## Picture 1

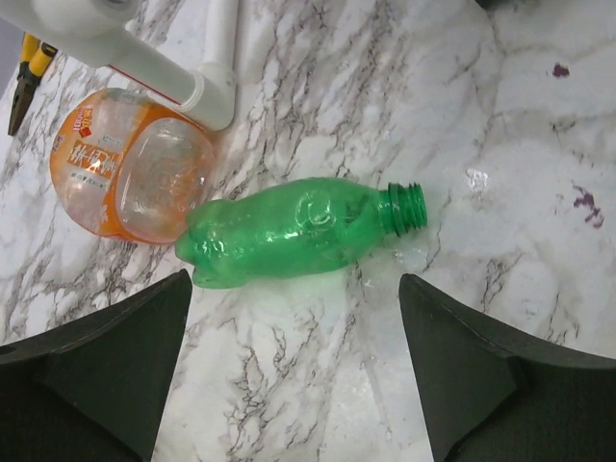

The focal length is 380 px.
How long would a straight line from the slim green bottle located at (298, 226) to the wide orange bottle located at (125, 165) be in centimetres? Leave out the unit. 14
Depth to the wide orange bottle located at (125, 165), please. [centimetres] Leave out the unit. 26
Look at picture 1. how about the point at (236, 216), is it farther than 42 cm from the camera No.
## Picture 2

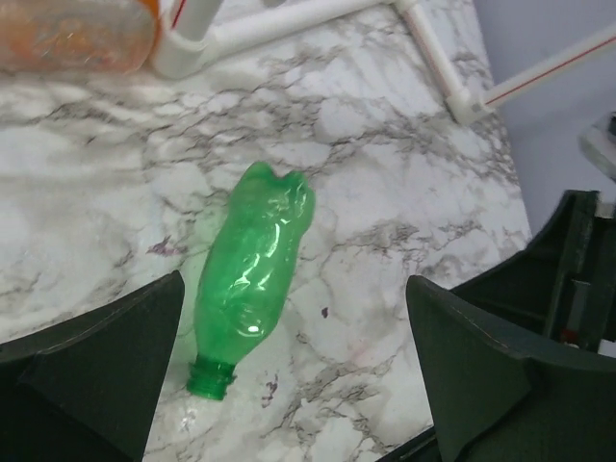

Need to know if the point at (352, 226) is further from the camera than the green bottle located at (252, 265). Yes.
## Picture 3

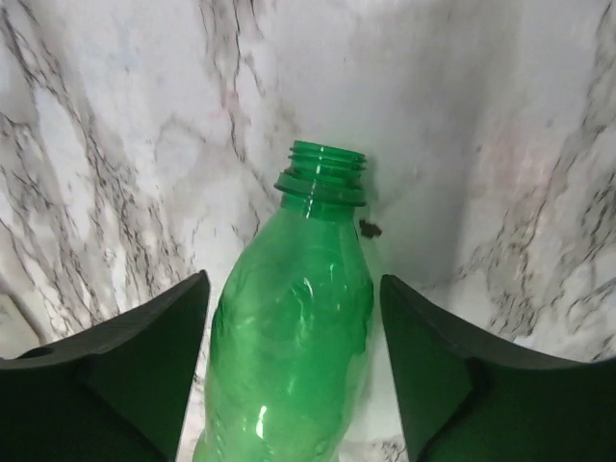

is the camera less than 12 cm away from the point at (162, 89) No.
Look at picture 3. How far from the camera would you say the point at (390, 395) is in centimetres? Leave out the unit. 18
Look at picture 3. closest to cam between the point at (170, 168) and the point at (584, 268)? point at (584, 268)
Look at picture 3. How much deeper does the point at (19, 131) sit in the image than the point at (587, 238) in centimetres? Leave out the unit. 6
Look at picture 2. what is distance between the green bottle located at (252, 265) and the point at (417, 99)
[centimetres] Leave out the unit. 37
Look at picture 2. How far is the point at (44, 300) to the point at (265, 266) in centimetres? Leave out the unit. 13
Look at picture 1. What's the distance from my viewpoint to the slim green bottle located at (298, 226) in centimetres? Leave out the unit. 22
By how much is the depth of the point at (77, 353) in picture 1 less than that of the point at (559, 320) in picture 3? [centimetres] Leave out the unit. 6
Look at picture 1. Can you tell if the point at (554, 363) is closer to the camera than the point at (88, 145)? Yes.
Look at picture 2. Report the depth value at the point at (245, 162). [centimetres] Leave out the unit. 32
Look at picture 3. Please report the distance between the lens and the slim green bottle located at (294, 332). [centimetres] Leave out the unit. 12
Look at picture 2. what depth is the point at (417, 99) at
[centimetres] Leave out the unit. 50
